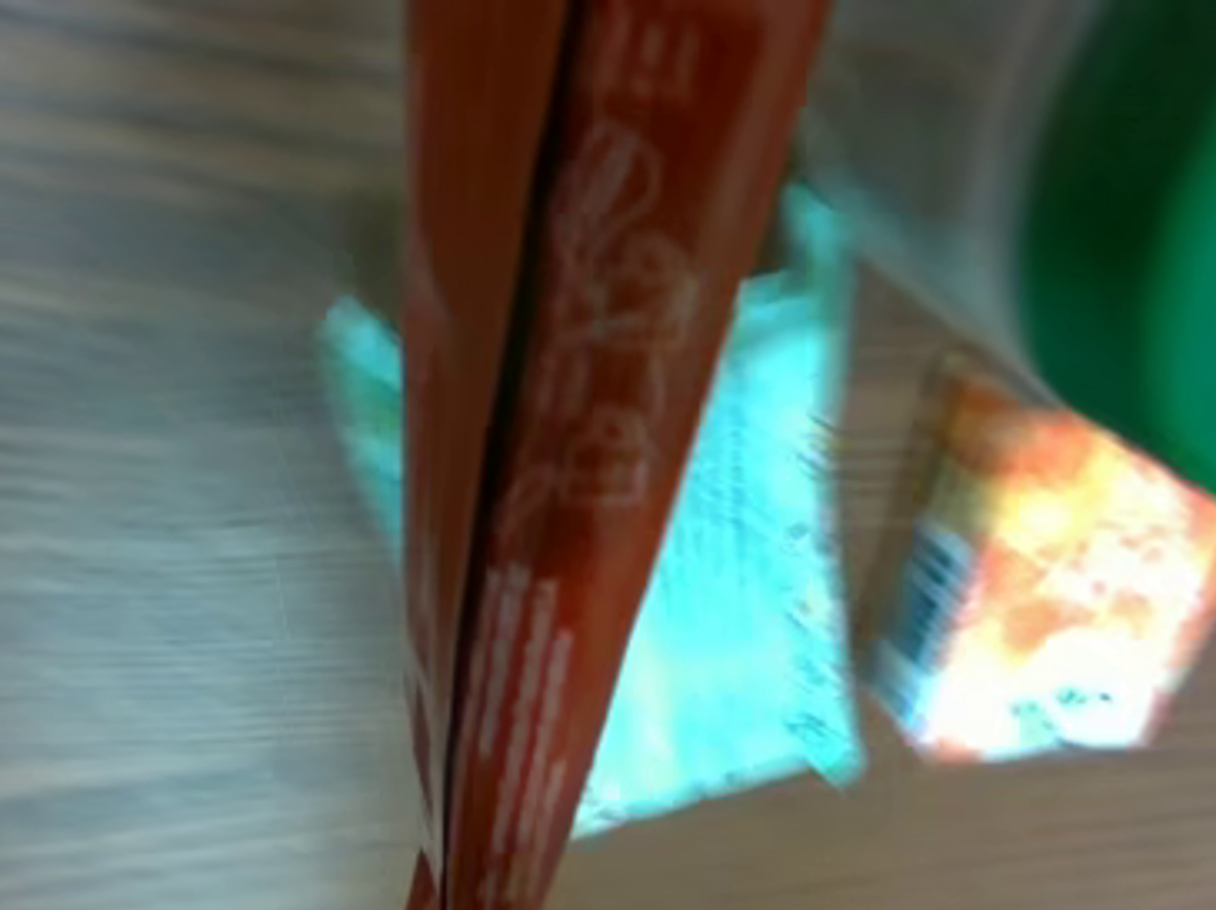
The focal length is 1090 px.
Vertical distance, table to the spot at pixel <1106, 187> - 0.078 metres.
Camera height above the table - 0.161 metres.
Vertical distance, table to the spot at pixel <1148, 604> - 0.029 metres.
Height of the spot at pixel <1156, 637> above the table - 0.030 metres.
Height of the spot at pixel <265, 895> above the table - 0.000 metres.
